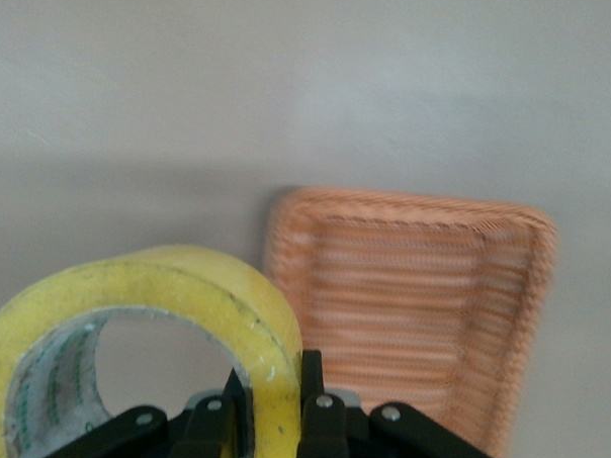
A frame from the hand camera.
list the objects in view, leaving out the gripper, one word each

tape, basket

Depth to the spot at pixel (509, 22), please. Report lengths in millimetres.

340 millimeters.

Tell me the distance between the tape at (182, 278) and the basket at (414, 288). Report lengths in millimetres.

311 millimeters.

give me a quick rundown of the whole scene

A black gripper at the bottom of the frame is at the edge of a yellow roll of tape on the left. An empty orange-pink woven basket sits to the right on a plain grey surface. The image is a bit blurry.

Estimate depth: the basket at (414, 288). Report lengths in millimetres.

391 millimeters.

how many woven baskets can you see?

There is one woven basket.

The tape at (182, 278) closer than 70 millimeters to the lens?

No.

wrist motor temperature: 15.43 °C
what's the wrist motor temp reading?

15.43 °C

